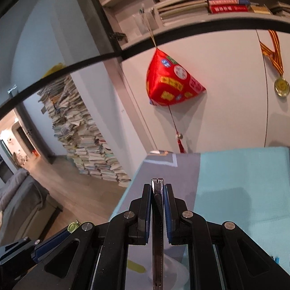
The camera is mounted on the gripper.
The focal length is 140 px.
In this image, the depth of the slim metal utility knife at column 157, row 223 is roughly 0.094 meters.
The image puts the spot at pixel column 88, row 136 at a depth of 0.972 meters.
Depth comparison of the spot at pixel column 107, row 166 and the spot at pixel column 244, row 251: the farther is the spot at pixel column 107, row 166.
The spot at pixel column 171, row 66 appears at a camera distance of 0.345 meters.
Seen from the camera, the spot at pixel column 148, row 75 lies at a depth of 0.372 meters.
